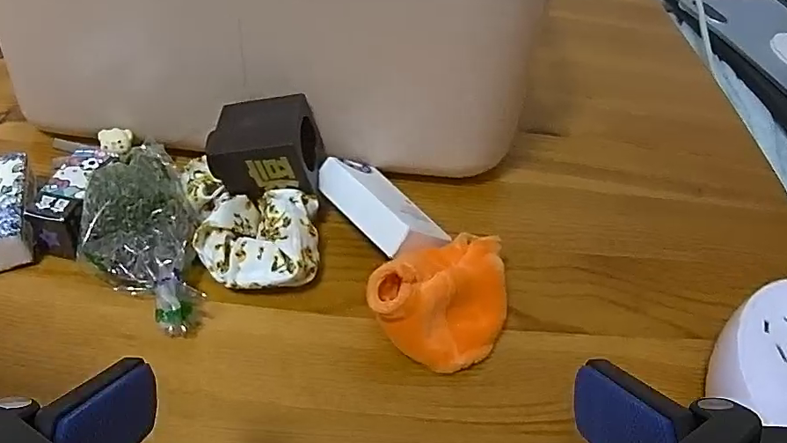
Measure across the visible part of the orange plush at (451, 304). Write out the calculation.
Real span: about 5.3 cm
Endpoints: (381, 325), (506, 289)
Span in the image = sqrt((506 - 381)^2 + (325 - 289)^2) = 130 px
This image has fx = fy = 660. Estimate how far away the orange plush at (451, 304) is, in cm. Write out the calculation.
Distance = focal length * real span / span in the image = 660 * 5.3 / 130 = 26.9 cm
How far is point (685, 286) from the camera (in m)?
0.292
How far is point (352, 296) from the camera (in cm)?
27.7
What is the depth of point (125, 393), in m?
0.110
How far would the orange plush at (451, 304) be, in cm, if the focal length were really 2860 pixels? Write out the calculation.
Distance = focal length * real span / span in the image = 2860 * 5.3 / 130 = 116.6 cm
